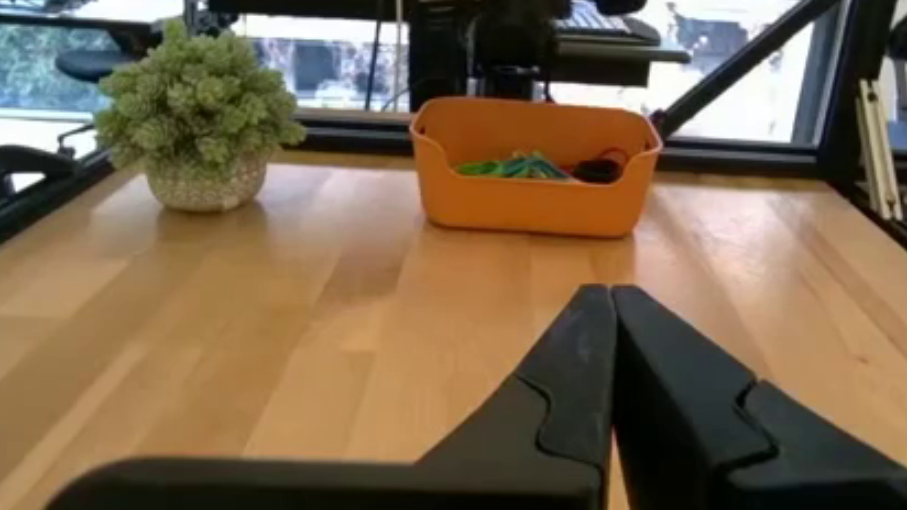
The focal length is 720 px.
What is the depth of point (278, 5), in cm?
107.1
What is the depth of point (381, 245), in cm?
54.9
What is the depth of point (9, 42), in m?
3.265
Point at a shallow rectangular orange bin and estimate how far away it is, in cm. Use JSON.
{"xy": [465, 130], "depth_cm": 68.2}
